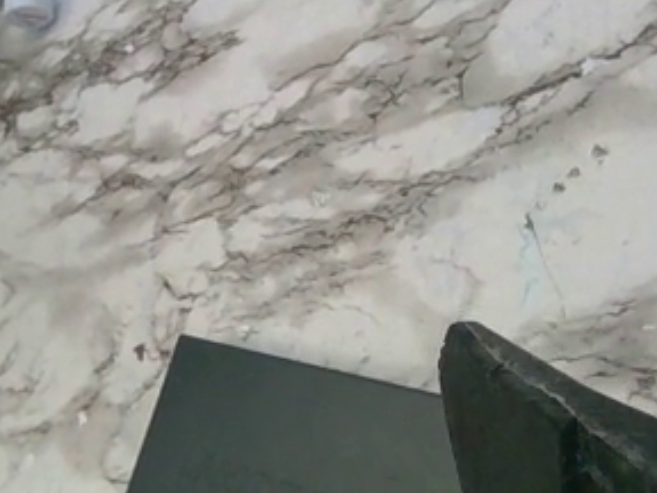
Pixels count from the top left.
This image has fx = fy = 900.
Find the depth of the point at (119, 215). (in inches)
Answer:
18.6 in
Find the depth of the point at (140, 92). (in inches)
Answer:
19.7 in
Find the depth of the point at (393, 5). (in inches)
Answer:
16.5 in
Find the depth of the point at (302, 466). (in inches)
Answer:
12.8 in
